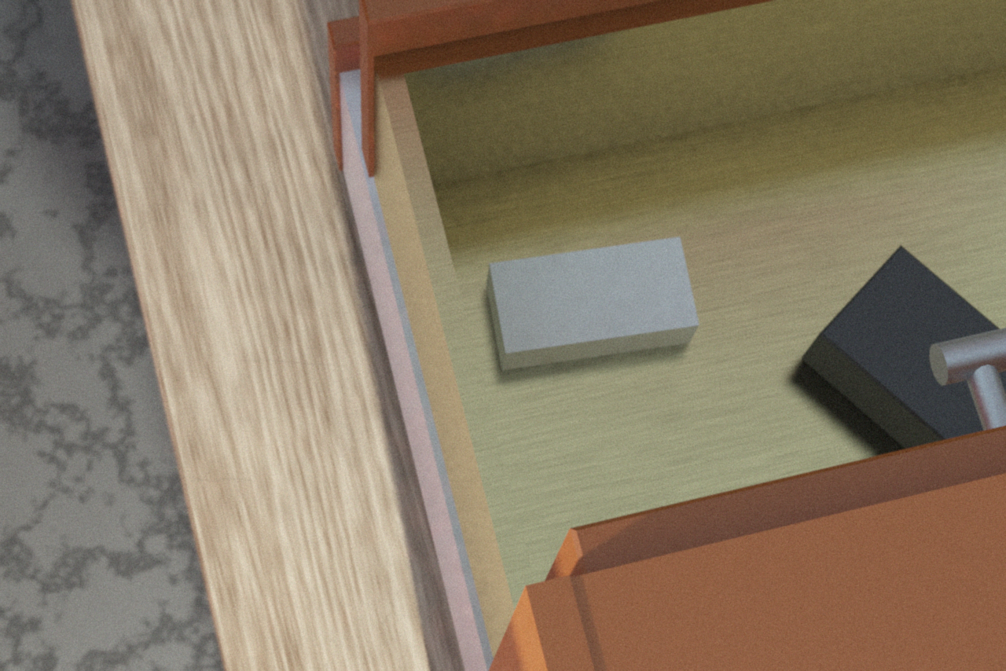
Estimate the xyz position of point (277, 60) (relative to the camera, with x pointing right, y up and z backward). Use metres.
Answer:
(-0.105, 0.129, -0.844)

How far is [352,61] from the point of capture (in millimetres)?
718

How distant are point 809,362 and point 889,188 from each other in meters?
0.079

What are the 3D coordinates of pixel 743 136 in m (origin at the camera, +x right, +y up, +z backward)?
(0.091, 0.076, -0.687)

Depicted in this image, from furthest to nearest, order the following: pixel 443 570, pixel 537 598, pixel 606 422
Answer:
1. pixel 443 570
2. pixel 606 422
3. pixel 537 598

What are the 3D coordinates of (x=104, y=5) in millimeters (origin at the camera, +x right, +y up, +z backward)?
(-187, 155, -847)

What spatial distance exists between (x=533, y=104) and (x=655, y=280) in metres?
0.077

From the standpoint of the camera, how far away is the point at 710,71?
2.095ft

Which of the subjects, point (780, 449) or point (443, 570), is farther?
point (443, 570)

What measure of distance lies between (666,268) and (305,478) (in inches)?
8.53

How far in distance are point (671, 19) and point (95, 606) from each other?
1.185m

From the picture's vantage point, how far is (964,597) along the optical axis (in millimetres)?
366

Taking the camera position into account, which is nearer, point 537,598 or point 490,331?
point 537,598

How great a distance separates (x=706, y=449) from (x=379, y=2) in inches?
7.96

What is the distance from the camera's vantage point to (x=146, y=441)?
66.58 inches

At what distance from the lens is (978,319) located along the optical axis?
0.638 m

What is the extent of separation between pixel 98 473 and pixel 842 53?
1.164 metres

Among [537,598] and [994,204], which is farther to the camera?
[994,204]

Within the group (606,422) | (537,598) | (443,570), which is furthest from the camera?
(443,570)

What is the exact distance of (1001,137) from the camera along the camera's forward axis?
69.4cm

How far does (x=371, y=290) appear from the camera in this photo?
0.812m

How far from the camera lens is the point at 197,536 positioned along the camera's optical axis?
0.772 metres

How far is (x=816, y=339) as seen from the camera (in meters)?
0.638
